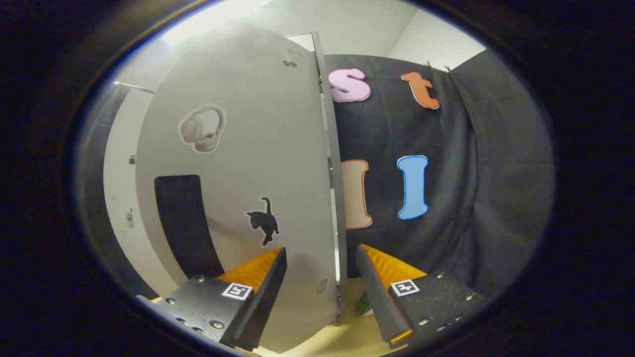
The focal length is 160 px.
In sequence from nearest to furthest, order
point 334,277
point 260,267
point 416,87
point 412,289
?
1. point 412,289
2. point 260,267
3. point 334,277
4. point 416,87

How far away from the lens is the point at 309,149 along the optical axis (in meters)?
0.232

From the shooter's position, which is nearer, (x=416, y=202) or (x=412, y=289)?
(x=412, y=289)

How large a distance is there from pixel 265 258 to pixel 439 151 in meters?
0.802

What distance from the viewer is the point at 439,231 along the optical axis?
1.975 ft

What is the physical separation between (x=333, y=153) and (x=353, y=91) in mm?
521

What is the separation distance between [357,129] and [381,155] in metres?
0.155

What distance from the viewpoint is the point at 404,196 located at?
613 millimetres

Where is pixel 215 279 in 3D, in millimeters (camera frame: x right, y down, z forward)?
(-62, 67, 64)

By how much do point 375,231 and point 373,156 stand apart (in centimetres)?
36.7

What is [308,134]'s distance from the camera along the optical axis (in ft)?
0.762

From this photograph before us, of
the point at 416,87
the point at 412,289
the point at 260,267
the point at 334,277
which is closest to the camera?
the point at 412,289

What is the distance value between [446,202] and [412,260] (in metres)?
0.381

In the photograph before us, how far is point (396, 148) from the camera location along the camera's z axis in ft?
1.955

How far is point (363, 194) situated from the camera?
62.6cm

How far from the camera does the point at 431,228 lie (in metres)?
0.608

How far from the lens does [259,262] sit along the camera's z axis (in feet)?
0.355

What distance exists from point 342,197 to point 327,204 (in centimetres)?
3.2

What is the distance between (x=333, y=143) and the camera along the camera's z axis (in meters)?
0.268

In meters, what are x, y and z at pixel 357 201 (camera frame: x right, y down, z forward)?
(0.166, 0.089, 0.631)

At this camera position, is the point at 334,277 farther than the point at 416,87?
No

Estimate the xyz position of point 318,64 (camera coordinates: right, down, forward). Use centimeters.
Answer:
(0.2, -29.5, 26.1)
